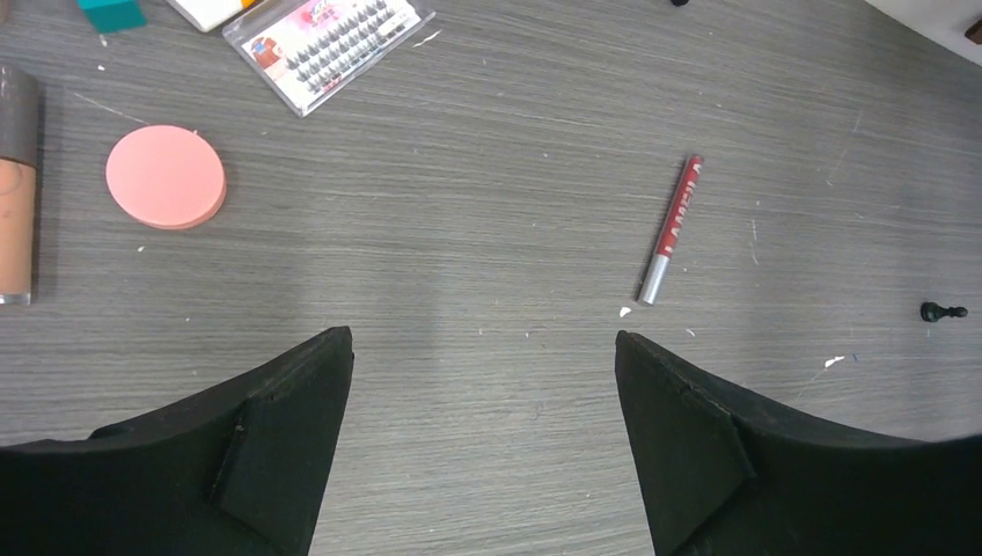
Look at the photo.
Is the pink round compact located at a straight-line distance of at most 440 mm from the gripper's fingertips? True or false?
true
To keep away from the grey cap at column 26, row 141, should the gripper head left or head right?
right
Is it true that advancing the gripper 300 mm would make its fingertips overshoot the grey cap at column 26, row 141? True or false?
true
